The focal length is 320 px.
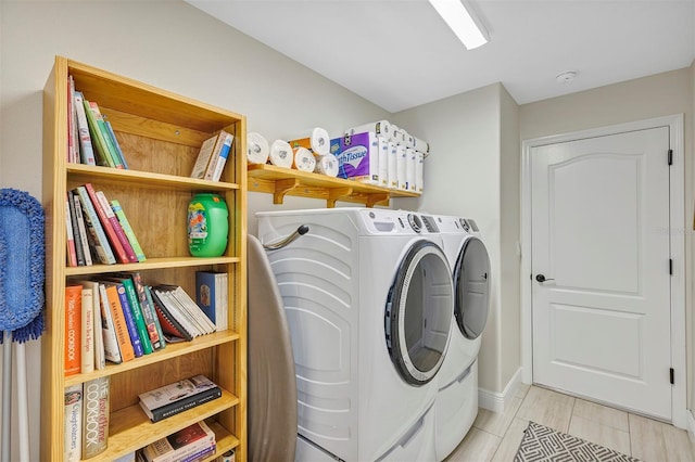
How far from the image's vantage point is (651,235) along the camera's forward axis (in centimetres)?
231

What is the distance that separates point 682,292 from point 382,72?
102 inches

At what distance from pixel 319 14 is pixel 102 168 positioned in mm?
1298

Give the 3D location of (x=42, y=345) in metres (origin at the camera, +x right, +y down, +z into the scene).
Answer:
(-1.10, 0.41, 1.15)

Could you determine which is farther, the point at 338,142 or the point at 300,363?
the point at 338,142

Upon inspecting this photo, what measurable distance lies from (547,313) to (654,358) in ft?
2.27

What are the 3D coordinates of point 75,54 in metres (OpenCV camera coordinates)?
(-1.07, -0.70, 1.26)

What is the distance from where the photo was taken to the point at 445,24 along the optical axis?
1750mm

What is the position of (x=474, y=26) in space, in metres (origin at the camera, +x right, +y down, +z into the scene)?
(0.66, -1.06, 1.66)

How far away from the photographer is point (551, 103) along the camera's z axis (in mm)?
2727

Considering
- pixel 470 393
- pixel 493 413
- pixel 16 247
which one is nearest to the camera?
pixel 16 247

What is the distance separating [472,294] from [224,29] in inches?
82.0

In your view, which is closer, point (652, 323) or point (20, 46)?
point (20, 46)

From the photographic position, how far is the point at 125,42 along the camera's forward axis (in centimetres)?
138

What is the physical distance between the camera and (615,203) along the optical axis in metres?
2.44

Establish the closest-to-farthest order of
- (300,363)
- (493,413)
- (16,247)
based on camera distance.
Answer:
(16,247) < (300,363) < (493,413)

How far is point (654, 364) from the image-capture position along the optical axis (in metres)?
2.30

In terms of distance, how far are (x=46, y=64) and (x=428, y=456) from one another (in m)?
2.34

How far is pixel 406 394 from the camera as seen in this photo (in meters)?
1.38

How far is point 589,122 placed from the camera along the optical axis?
8.38ft

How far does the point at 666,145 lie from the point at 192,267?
10.5ft

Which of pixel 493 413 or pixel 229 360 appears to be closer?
pixel 229 360

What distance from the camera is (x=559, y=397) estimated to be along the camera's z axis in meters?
2.60
